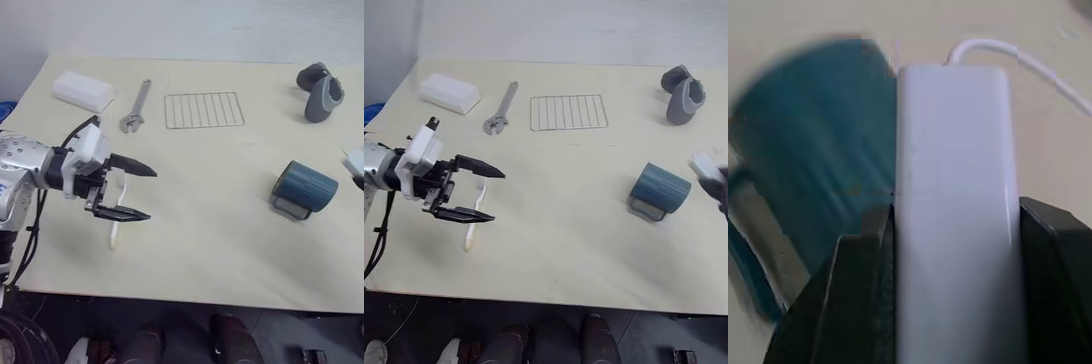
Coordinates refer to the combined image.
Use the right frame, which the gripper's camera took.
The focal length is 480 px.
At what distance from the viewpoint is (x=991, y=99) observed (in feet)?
0.315

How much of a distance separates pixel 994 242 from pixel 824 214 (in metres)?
0.104

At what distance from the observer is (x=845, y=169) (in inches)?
6.93

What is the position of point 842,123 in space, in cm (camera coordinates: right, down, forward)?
(-2.5, -2.2, 18.0)

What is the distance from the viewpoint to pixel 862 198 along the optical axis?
0.172 meters

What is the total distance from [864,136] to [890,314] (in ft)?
0.377

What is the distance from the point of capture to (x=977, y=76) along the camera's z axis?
9.8 centimetres

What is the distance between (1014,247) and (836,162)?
10.7cm

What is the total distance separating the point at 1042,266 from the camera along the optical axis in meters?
0.073

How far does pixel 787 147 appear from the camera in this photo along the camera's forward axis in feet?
0.602

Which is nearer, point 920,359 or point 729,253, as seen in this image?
point 920,359

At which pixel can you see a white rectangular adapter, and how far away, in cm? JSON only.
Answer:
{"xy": [953, 126], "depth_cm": 9.3}

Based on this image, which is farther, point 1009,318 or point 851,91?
point 851,91

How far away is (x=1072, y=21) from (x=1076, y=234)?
0.316 m

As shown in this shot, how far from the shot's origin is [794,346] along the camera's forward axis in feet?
0.209

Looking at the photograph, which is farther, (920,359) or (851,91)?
(851,91)

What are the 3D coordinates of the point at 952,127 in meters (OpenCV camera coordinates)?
(0.008, -0.011, 0.093)

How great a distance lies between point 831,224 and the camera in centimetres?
17.4

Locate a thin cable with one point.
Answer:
(1086, 108)
